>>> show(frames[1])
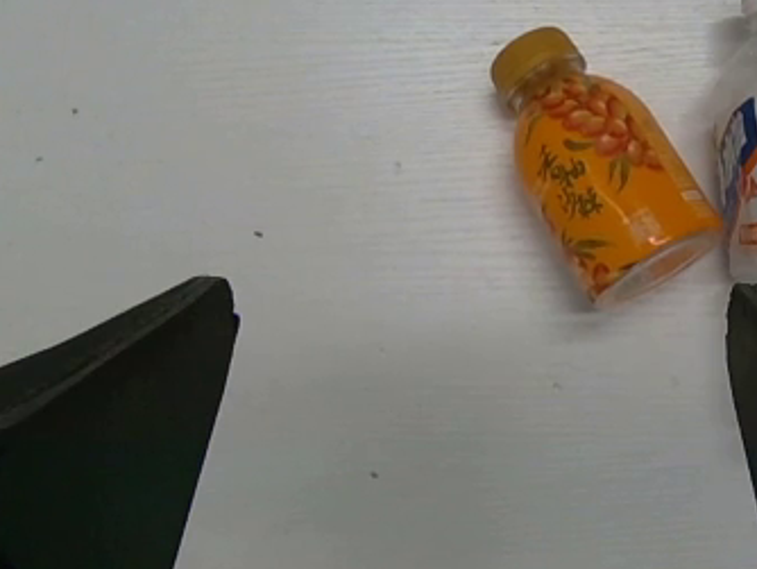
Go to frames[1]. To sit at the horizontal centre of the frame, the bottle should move left.
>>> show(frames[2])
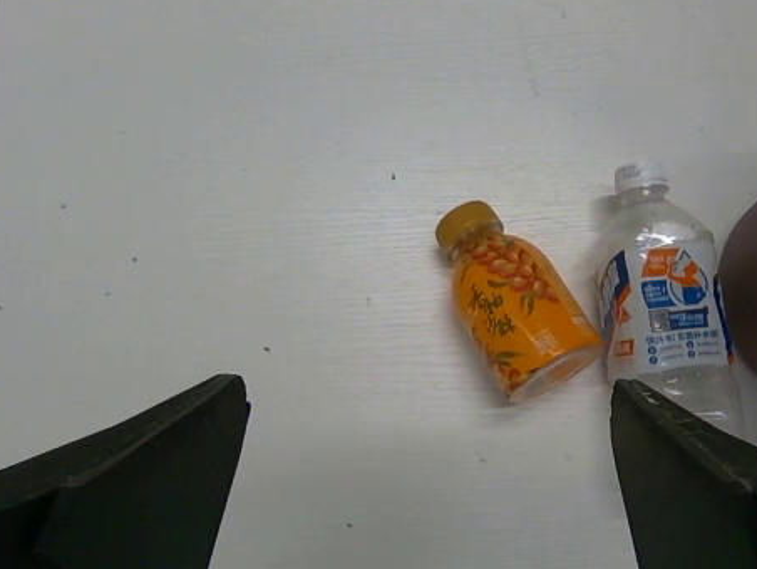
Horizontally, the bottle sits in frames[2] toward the right.
